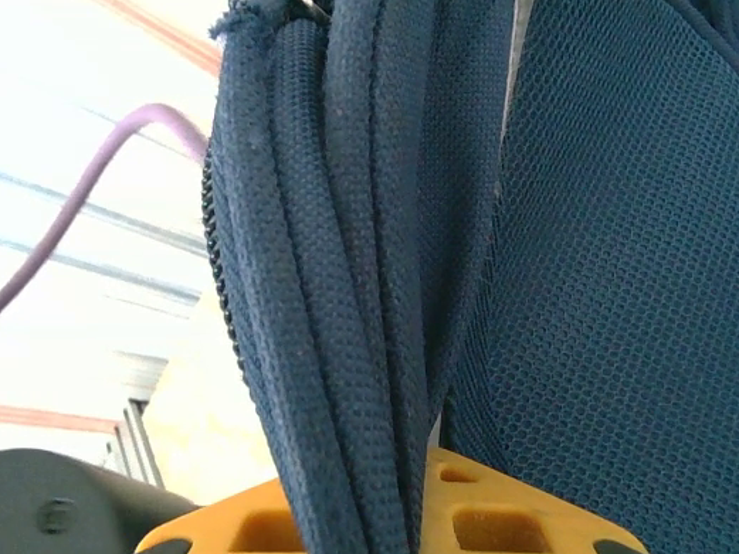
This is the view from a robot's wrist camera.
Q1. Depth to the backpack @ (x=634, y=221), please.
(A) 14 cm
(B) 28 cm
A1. A

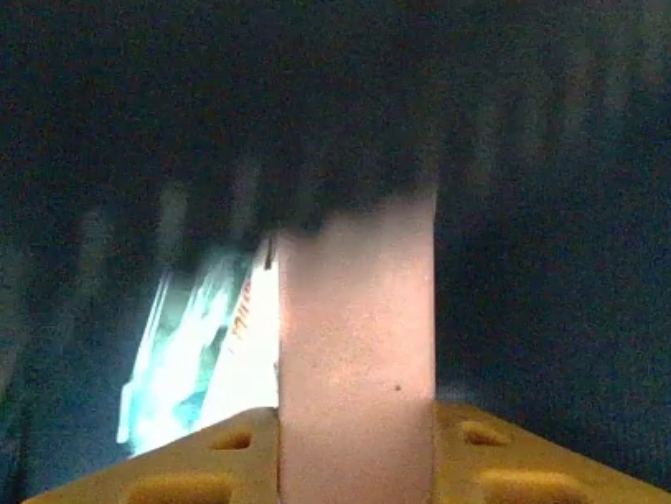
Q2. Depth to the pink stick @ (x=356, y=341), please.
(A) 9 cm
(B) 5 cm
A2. A

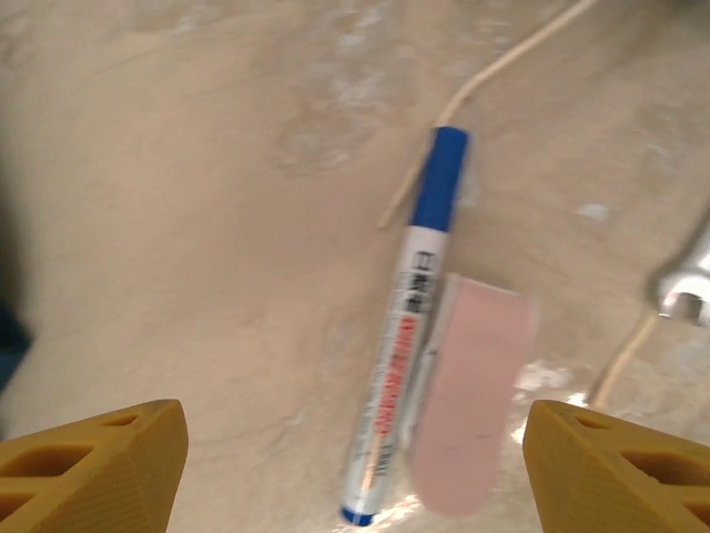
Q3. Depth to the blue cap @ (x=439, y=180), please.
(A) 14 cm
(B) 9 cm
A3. A

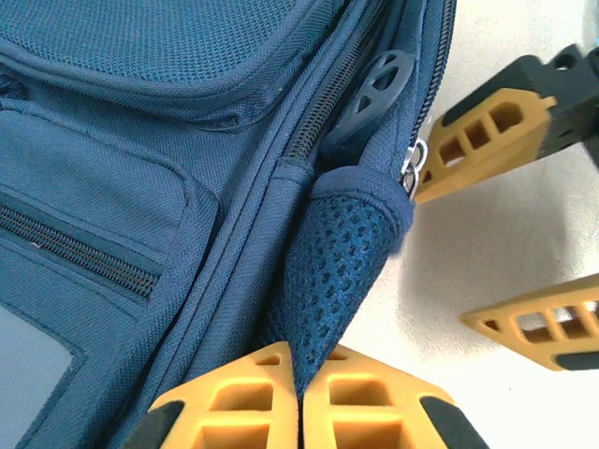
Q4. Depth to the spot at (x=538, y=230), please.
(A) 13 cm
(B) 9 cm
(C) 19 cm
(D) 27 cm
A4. C

